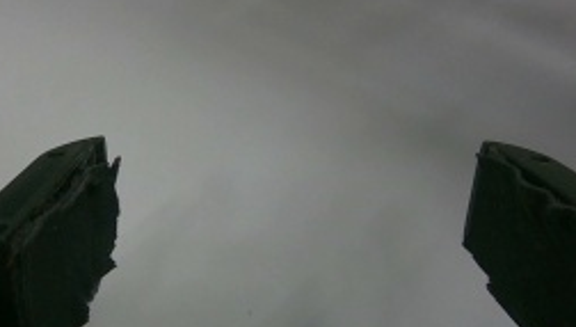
> What's the camera depth reading for the spot at x=172, y=266? (Unit: meters) Leave out the unit.
0.163
> Nearer to camera: the spot at x=552, y=234, or the spot at x=30, y=24?
spot at x=552, y=234
> I need to know if the spot at x=92, y=218 is closer than 0.17 m to the camera.
Yep.
> Let me know whether the spot at x=378, y=67 is farther from the camera than 0.094 m.
Yep.
> What's the range from the camera to the spot at x=465, y=216? (Unit: meters) Leave out the unit.
0.183
> Give me the depth of the spot at x=19, y=229. (Unit: meters) Leave out the unit.
0.066
